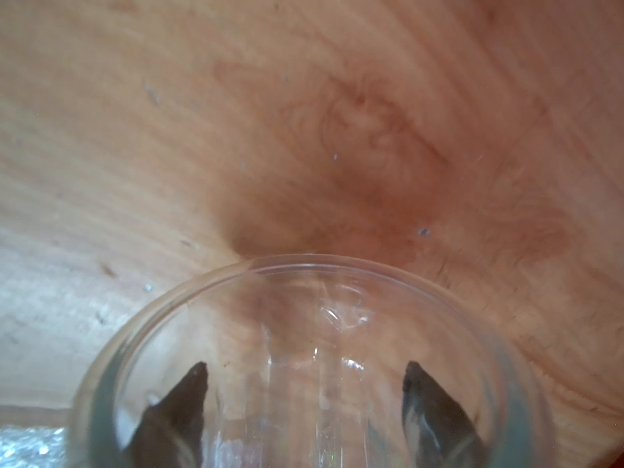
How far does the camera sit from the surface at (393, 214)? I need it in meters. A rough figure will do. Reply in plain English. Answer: The distance between the lens and the surface at (393, 214) is 0.12m.
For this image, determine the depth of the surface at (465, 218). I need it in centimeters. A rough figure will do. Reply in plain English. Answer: In camera coordinates, the surface at (465, 218) has a depth of 13cm.
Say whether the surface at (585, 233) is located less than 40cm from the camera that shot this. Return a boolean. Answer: True
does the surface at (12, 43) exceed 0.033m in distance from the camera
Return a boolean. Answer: True
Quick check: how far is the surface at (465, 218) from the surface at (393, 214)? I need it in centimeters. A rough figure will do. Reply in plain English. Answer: The surface at (465, 218) and the surface at (393, 214) are 4cm apart.
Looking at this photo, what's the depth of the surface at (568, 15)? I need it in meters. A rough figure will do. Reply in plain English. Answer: From the lens, the surface at (568, 15) is about 0.11m away.
